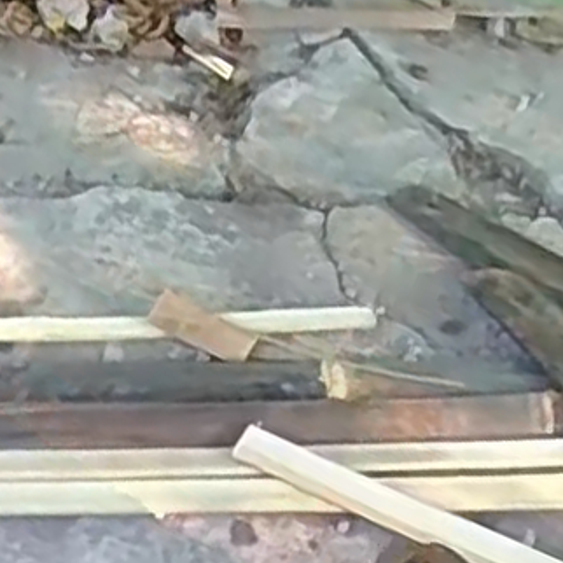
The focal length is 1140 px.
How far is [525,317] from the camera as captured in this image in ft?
2.69

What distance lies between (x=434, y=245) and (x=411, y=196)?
60 millimetres

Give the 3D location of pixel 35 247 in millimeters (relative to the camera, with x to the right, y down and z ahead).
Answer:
(-187, -26, 862)

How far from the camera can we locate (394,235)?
886 mm

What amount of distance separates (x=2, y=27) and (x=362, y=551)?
0.62 meters

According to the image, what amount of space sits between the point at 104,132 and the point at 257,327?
26.3cm

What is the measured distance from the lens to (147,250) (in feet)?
2.83

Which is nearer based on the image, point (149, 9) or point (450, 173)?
point (450, 173)

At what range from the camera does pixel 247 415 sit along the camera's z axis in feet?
2.45

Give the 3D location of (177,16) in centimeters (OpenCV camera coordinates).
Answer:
(-9.9, -25.0, 108.7)

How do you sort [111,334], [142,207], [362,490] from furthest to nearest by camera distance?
[142,207] > [111,334] > [362,490]

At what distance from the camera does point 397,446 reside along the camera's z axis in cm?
74.6

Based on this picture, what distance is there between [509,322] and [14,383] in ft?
1.14

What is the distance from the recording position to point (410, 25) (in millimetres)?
1055

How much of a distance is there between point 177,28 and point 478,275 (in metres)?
0.41

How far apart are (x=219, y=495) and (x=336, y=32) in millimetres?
510

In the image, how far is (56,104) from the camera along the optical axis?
0.99 metres

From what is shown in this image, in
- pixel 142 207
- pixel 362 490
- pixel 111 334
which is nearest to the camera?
pixel 362 490

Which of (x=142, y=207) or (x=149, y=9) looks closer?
(x=142, y=207)

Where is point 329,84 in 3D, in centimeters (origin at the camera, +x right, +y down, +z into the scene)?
(4.2, -17.3, 102.1)

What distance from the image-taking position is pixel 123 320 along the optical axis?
79.7 cm

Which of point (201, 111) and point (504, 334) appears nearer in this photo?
point (504, 334)

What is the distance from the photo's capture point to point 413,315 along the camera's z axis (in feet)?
2.77
